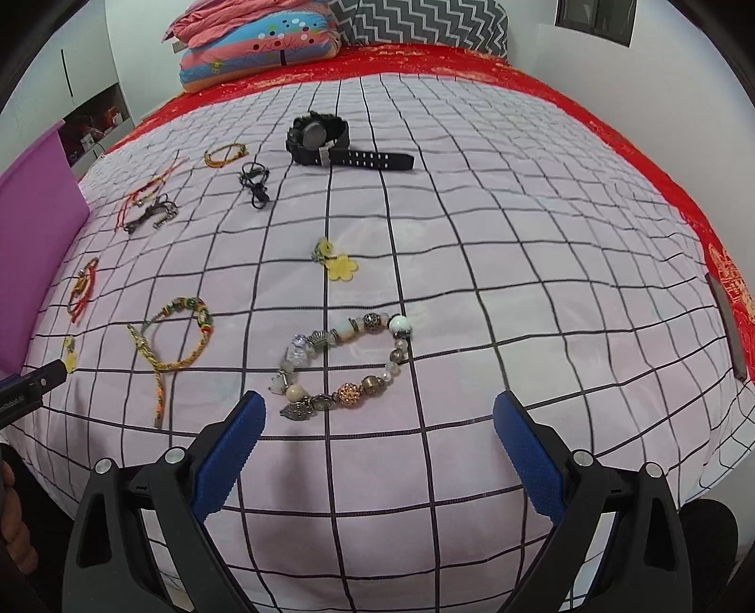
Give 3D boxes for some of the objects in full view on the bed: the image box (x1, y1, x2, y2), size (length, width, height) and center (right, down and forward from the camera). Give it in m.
- beaded bracelet: [127, 297, 213, 429]; [0.082, 0.063, 0.016]; [-0.128, 0.024, 0.146] m

